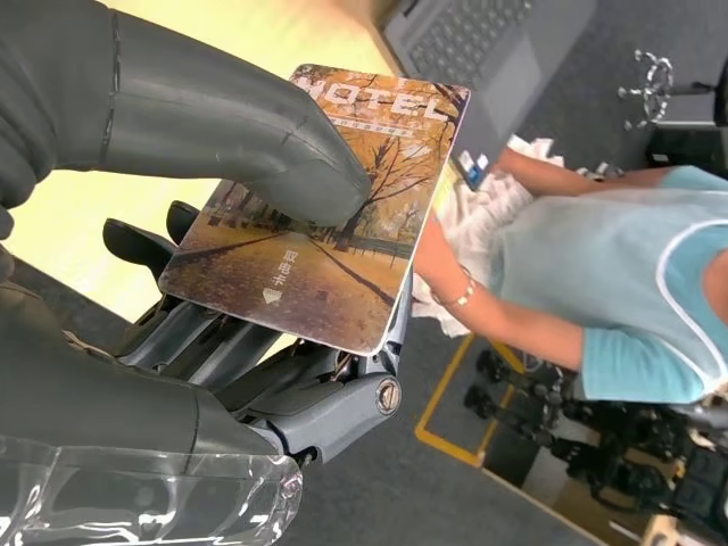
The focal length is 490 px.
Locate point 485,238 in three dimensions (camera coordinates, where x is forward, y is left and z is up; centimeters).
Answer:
(94.1, -23.0, 6.6)

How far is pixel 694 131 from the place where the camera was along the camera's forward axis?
2.935 m

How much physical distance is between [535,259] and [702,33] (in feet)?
10.733

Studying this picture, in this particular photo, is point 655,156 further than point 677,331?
Yes

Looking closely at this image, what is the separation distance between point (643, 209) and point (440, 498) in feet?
6.310

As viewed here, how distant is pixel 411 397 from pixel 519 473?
118.5 cm

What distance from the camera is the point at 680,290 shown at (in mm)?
727

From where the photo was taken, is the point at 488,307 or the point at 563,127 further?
the point at 563,127

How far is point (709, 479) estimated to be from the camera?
1.595m

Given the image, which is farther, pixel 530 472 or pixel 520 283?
pixel 530 472

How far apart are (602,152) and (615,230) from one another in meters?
2.071

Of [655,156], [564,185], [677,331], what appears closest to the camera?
[677,331]

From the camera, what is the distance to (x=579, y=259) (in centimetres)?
82.9

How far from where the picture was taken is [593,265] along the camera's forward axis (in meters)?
0.811

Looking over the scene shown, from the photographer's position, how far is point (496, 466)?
8.539ft

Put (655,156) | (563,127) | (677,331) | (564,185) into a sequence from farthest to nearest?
1. (655,156)
2. (563,127)
3. (564,185)
4. (677,331)

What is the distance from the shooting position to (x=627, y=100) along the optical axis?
268.5 cm

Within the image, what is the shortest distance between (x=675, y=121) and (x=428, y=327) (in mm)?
2286

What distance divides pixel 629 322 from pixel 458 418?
1.636 meters

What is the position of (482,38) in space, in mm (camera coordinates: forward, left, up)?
(575, -138, 274)

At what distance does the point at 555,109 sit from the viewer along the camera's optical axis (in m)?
2.248

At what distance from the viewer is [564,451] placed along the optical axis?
209.8cm

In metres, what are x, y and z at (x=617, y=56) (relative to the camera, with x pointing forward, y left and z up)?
(2.518, -1.284, 1.101)
